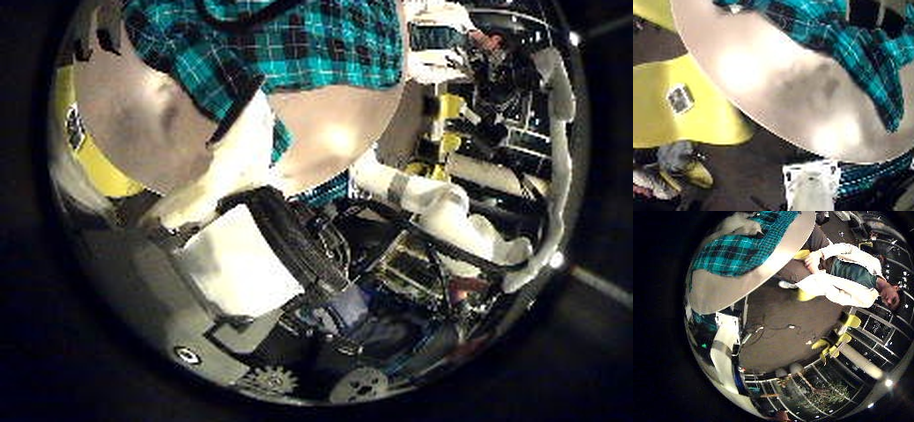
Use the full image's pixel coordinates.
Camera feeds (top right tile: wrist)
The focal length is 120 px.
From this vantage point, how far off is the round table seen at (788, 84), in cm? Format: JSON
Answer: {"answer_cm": 19.5}
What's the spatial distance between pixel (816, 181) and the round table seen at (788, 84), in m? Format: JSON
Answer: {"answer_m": 0.226}
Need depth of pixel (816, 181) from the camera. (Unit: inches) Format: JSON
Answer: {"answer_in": 10.2}
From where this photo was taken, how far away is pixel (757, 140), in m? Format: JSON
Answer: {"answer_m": 1.061}
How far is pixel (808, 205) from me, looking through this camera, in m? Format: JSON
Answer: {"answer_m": 0.207}
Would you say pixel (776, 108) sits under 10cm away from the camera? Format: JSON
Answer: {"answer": false}
